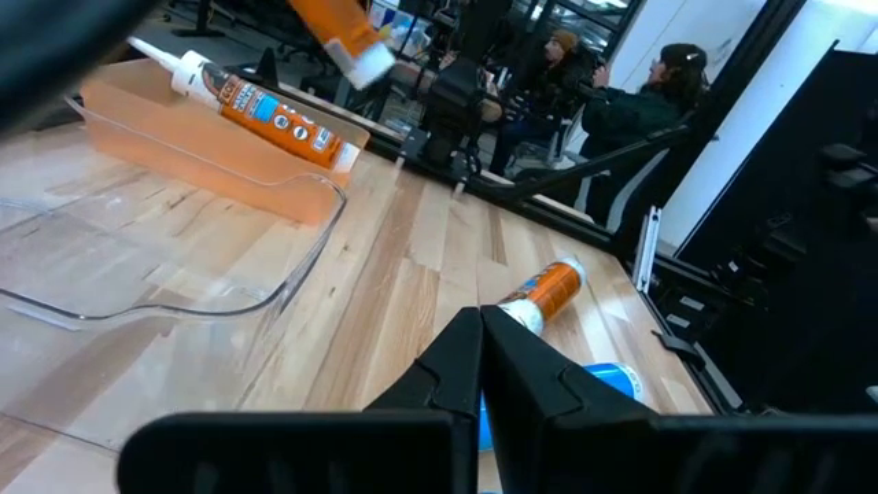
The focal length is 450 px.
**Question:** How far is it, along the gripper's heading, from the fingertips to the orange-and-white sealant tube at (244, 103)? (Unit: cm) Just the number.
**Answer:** 36.4

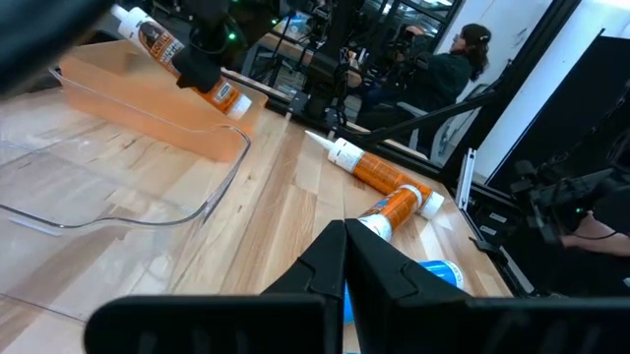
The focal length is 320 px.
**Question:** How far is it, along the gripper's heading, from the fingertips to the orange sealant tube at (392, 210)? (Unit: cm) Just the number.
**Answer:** 31.0

